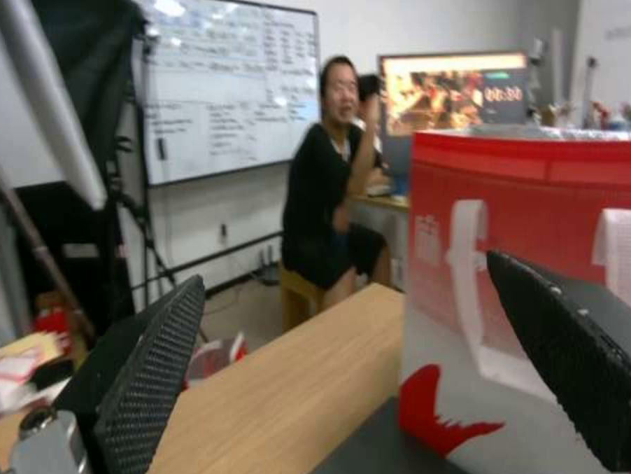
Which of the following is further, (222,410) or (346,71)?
(346,71)

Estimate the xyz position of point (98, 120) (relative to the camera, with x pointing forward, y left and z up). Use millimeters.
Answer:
(901, 578, 232)

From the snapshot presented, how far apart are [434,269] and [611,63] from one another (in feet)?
18.432

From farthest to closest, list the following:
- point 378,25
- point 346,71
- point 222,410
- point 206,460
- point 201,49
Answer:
point 378,25 > point 201,49 > point 346,71 > point 222,410 > point 206,460

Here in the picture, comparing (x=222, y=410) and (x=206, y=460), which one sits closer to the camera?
(x=206, y=460)

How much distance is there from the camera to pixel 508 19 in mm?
4995

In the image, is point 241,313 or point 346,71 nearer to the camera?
point 346,71

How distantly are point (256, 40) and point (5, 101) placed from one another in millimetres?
1542

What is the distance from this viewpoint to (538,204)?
270mm

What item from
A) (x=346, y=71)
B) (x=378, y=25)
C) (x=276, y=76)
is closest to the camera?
(x=346, y=71)

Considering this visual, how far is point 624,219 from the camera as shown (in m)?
0.225

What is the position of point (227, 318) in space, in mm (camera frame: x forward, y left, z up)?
(2509, 653, -458)

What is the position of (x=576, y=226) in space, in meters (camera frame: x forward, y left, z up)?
(0.252, -0.196, 0.006)

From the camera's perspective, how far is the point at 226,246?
2861mm

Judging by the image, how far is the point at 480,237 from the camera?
314mm

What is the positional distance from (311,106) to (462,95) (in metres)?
1.745

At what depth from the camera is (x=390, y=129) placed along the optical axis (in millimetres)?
1422

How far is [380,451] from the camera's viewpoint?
1.377ft

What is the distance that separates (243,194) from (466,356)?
2.676 meters

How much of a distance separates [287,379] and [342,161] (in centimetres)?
122.3

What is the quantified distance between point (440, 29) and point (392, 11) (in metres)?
0.878

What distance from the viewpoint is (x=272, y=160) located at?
109.63 inches

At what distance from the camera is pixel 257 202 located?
298.6 cm
